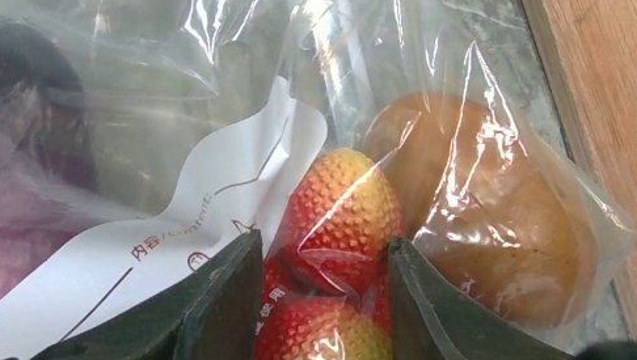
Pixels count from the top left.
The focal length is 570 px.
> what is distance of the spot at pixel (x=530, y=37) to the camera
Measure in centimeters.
approx. 24.2 cm
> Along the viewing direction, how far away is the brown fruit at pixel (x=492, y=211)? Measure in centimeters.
approx. 17.7 cm
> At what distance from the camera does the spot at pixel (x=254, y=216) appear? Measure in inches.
approx. 6.1 in
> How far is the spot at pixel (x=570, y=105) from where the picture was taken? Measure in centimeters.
approx. 23.3 cm
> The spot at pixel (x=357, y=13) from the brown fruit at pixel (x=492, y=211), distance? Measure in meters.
approx. 0.108 m
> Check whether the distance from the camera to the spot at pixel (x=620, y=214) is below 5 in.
no
